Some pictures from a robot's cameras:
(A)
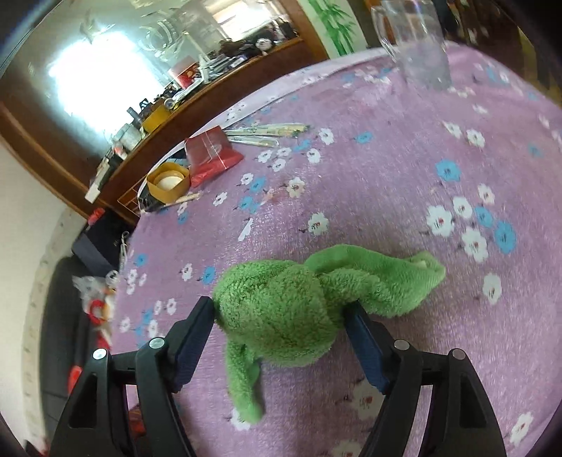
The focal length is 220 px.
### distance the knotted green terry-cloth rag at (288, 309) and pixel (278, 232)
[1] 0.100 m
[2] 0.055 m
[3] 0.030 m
[1]

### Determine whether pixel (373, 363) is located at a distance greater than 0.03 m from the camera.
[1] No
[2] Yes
[2]

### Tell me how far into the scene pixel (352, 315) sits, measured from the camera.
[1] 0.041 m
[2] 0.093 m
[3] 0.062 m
[2]

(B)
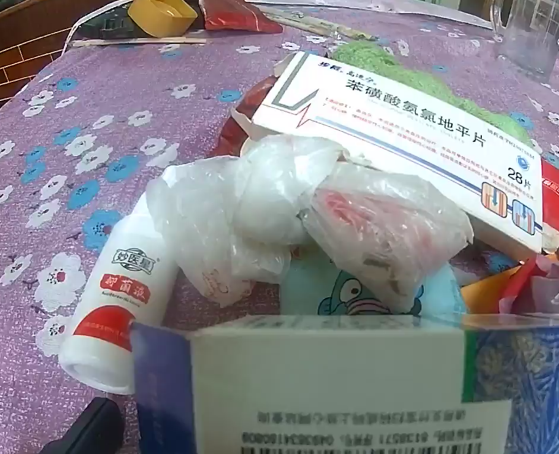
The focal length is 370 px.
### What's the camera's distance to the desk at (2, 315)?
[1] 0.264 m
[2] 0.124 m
[2]

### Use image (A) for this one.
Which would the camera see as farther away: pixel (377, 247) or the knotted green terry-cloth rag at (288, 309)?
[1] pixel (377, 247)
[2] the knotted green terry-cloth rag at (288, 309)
[1]

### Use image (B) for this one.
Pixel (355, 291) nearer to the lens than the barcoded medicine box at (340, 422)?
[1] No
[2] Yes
[1]

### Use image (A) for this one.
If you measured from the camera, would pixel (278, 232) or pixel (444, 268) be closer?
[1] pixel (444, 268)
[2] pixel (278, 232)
[1]

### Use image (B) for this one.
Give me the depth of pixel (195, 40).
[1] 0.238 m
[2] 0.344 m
[2]

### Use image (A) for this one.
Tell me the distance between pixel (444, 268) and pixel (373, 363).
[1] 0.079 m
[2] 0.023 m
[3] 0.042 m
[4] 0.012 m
[1]

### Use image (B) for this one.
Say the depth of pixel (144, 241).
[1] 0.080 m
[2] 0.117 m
[2]

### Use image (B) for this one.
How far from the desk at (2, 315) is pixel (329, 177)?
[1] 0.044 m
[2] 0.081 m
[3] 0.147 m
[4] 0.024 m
[3]

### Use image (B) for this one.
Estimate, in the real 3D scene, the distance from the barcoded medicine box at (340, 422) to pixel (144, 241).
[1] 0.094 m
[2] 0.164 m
[1]

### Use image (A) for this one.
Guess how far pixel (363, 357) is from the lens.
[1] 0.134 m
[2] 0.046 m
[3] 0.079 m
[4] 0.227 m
[3]

